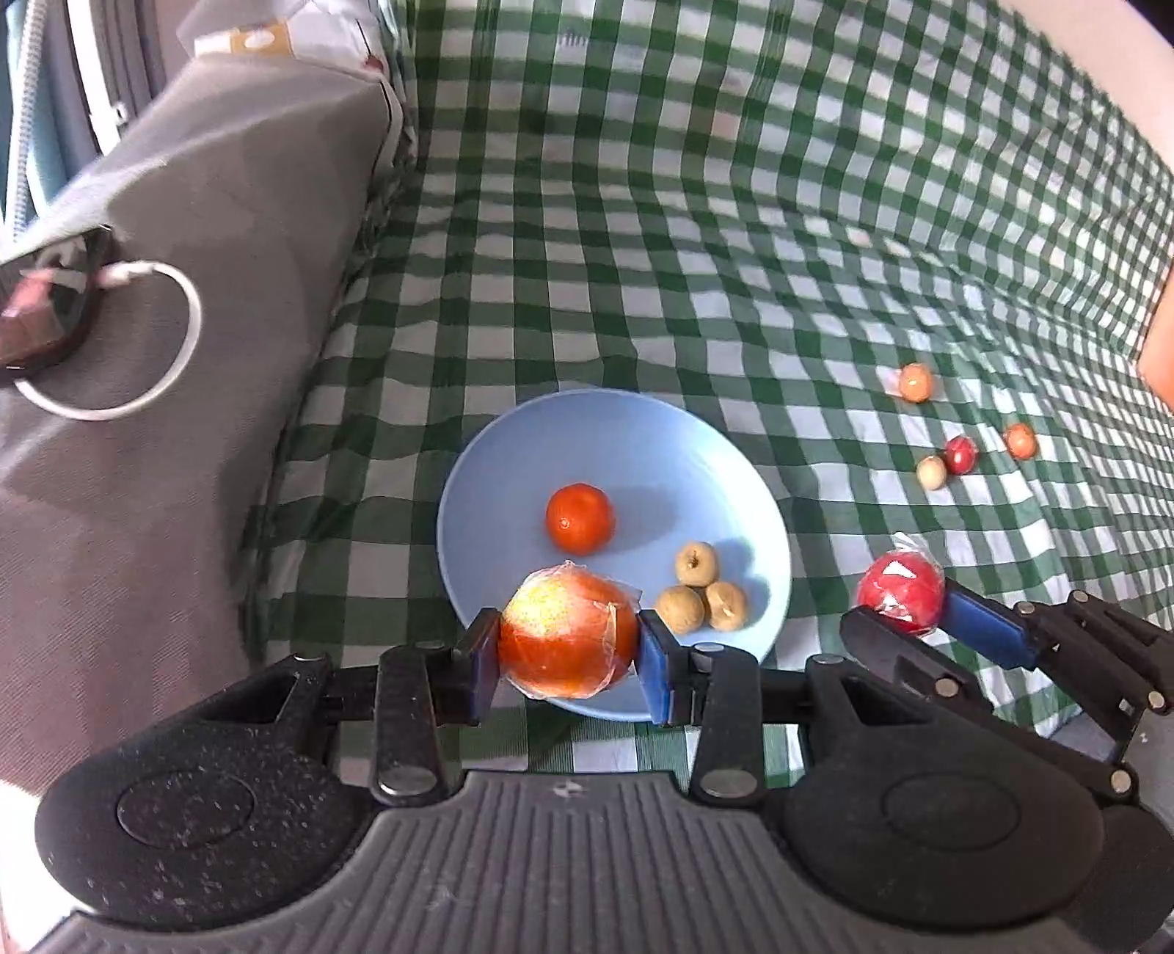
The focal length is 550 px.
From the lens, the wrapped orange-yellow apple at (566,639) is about 4.9 in away.
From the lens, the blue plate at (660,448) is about 13.3 in away.
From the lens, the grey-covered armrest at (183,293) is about 7.0 in away.
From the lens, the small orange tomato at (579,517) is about 11.2 in away.
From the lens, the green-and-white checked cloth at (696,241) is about 19.1 in away.
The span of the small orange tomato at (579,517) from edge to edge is 1.5 in.
